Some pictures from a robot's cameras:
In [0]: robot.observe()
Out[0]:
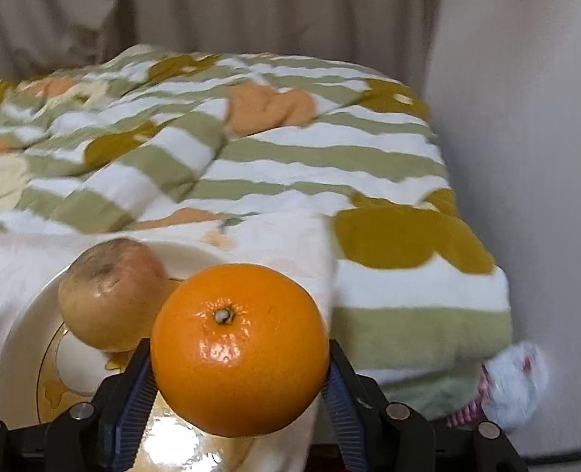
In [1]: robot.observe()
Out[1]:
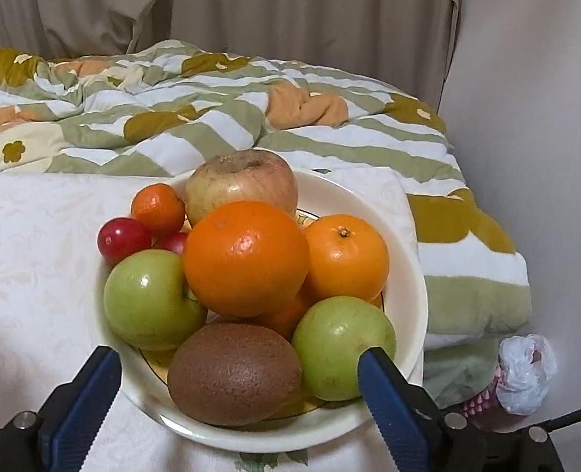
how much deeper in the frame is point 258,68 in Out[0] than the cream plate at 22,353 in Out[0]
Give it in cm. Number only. 75.4
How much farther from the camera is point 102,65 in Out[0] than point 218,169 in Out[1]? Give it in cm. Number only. 77.1
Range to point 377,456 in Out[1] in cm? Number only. 13.9
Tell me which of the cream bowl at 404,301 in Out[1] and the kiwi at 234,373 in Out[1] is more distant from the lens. cream bowl
